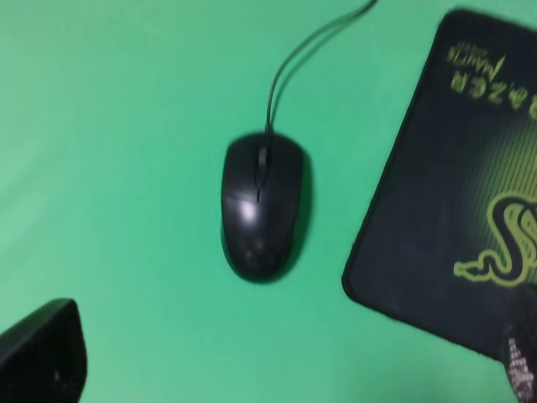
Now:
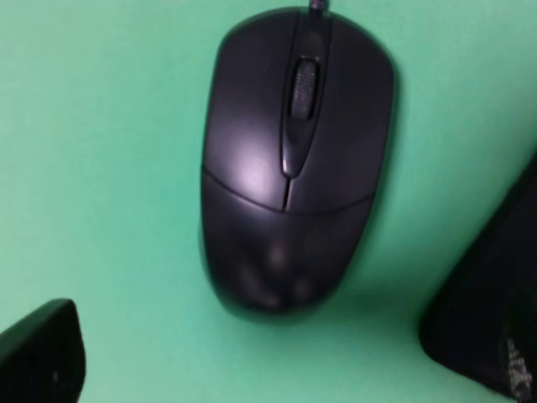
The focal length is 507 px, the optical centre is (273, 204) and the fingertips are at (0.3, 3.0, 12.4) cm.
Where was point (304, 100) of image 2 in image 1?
[263, 160]
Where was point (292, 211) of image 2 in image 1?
[262, 202]
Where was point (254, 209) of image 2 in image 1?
[244, 203]
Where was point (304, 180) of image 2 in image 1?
[266, 190]
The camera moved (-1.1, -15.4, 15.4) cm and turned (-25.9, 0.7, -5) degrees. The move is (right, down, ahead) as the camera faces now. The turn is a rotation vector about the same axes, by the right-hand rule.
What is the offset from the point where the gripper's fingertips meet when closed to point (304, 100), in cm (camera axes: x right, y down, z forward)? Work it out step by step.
In image 1: (263, 160)
Lens distortion: small
With the camera's turn undone = (263, 160) rotated by (25.9, -0.7, 5) degrees = (270, -100)
Shift in y = -100 - 100 = -200 px
Pixels from centre = -100 - 204 = -304 px
Depth = (focal length · move down - pixels from centre · move ahead) / shift = (507 · (-15.4) - (-304) · 15.4) / (-200) = (-7807.8 - (-4681.6)) / (-200) = -3126.2 / (-200) = 15.6 cm
Right of the camera = (x - centre x) · depth / focal length = (304 - 273) · 15.6 / 507 = 1.0 cm
Down from the camera = (y - centre y) · depth / focal length = (100 - 204) · 15.6 / 507 = -3.2 cm
From the fingertips = (right, down, depth) - fingertips = (1.0, -3.2, 15.6) - (0.3, 3.0, 12.4) = (0.7, -6.2, 3.2) cm
Between the fingers? no
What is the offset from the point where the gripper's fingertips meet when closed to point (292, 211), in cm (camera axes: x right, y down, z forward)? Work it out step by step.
In image 1: (262, 202)
Lens distortion: small
With the camera's turn undone = (262, 202) rotated by (25.9, -0.7, 5) degrees = (265, -46)
Shift in y = -46 - 211 = -257 px
Pixels from centre = -46 - 204 = -250 px
Depth = (focal length · move down - pixels from centre · move ahead) / shift = (507 · (-15.4) - (-250) · 15.4) / (-257) = (-7807.8 - (-3850)) / (-257) = -3957.8 / (-257) = 15.4 cm
Right of the camera = (x - centre x) · depth / focal length = (292 - 273) · 15.4 / 507 = 0.6 cm
Down from the camera = (y - centre y) · depth / focal length = (211 - 204) · 15.4 / 507 = 0.2 cm
From the fingertips = (right, down, depth) - fingertips = (0.6, 0.2, 15.4) - (0.3, 3.0, 12.4) = (0.3, -2.8, 3.0) cm
Between the fingers? no
